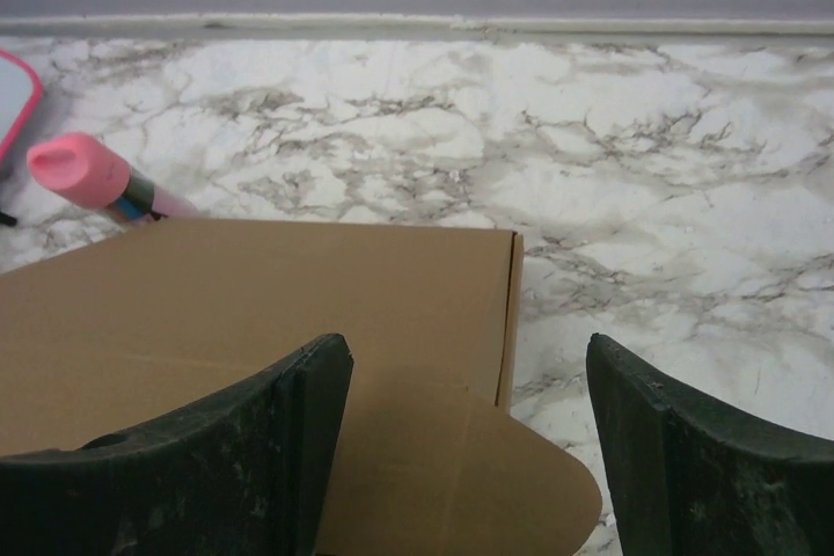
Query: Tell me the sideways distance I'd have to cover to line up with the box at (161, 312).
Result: 146 mm to the left
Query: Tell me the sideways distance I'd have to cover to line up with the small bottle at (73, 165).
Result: 247 mm to the left
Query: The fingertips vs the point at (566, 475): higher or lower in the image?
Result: higher
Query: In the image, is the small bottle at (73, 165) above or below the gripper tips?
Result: above
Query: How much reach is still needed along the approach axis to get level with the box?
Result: 58 mm
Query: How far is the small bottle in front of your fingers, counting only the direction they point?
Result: 170 mm
